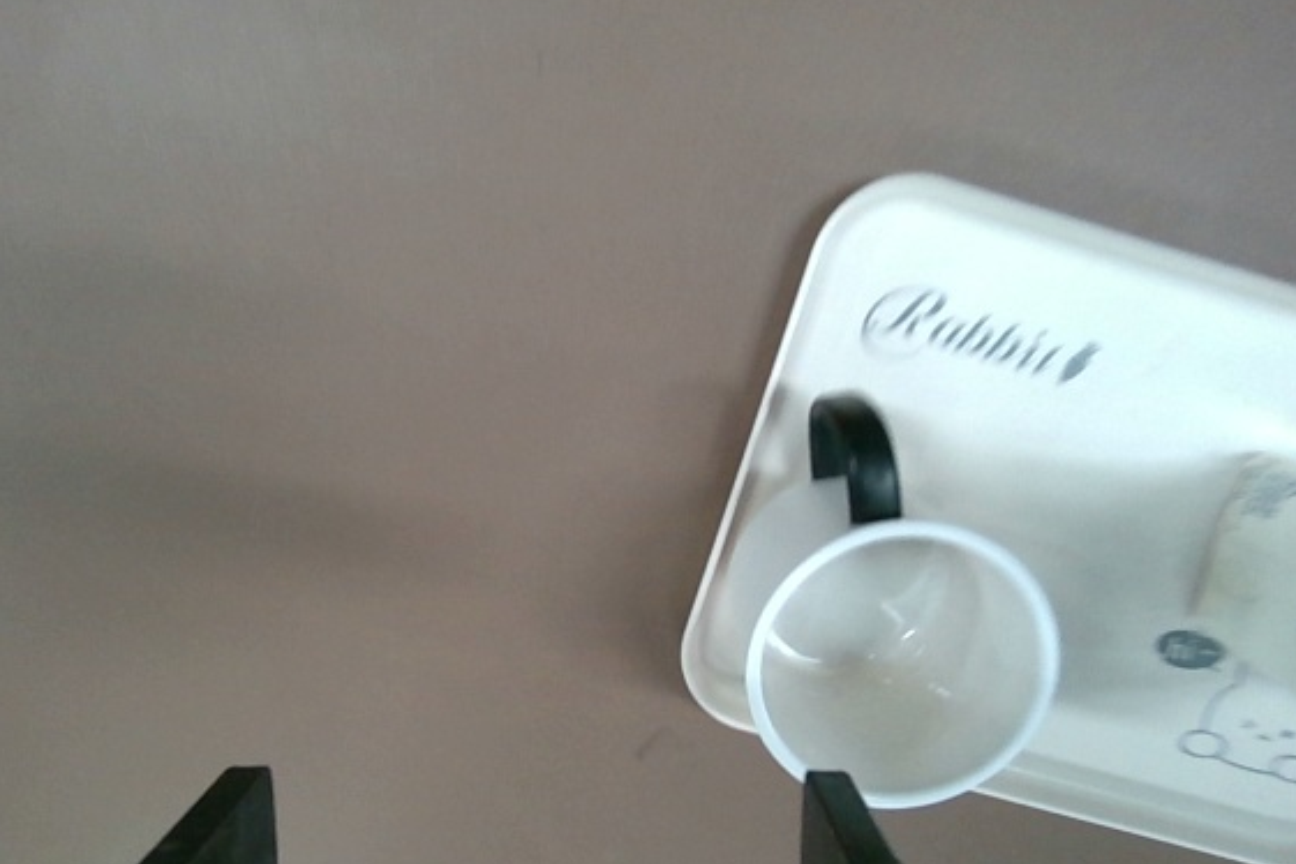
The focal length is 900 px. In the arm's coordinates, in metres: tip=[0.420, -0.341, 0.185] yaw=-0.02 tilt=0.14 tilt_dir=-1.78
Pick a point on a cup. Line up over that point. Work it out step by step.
Cup: pixel (902, 645)
Going straight down, the gripper lands at: (580, 528)
Gap right in the picture ~ 0.130 m
Gap up in the picture ~ -0.050 m
Picture right, in the arm's axes = (cos(yaw), sin(yaw)) = (cos(-0.02), sin(-0.02)) = (1.000, -0.020)
Picture up, in the arm's axes = (-sin(yaw), cos(yaw)) = (0.020, 1.000)
Move = gap right * picture right + gap up * picture up = 0.130 * (1.000, -0.020) + (-0.050) * (0.020, 1.000) = (0.129, -0.053) m
Target = tip + move = (0.420, -0.341) + (0.129, -0.053) = (0.549, -0.394) m
Length of the move = sqrt(0.129**2 + (-0.053)**2) = 0.139 m
Already lined up (within 0.02 m)? 0.139 >= 0.02, so no
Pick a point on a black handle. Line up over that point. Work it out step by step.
Black handle: pixel (846, 430)
Going straight down, the gripper lands at: (580, 528)
Gap right in the picture ~ 0.086 m
Gap up in the picture ~ 0.050 m
Picture right, in the arm's axes = (cos(yaw), sin(yaw)) = (cos(-0.02), sin(-0.02)) = (1.000, -0.020)
Picture up, in the arm's axes = (-sin(yaw), cos(yaw)) = (0.020, 1.000)
Move = gap right * picture right + gap up * picture up = 0.086 * (1.000, -0.020) + 0.050 * (0.020, 1.000) = (0.087, 0.048) m
Target = tip + move = (0.420, -0.341) + (0.087, 0.048) = (0.507, -0.293) m
Length of the move = sqrt(0.087**2 + 0.048**2) = 0.099 m
Already lined up (within 0.02 m)? 0.099 >= 0.02, so no
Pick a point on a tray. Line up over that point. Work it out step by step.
Tray: pixel (1077, 380)
Going straight down, the gripper lands at: (580, 528)
Gap right in the picture ~ 0.189 m
Gap up in the picture ~ 0.056 m
Picture right, in the arm's axes = (cos(yaw), sin(yaw)) = (cos(-0.02), sin(-0.02)) = (1.000, -0.020)
Picture up, in the arm's axes = (-sin(yaw), cos(yaw)) = (0.020, 1.000)
Move = gap right * picture right + gap up * picture up = 0.189 * (1.000, -0.020) + 0.056 * (0.020, 1.000) = (0.190, 0.052) m
Target = tip + move = (0.420, -0.341) + (0.190, 0.052) = (0.610, -0.289) m
Length of the move = sqrt(0.190**2 + 0.052**2) = 0.197 m
Already lined up (within 0.02 m)? 0.197 >= 0.02, so no
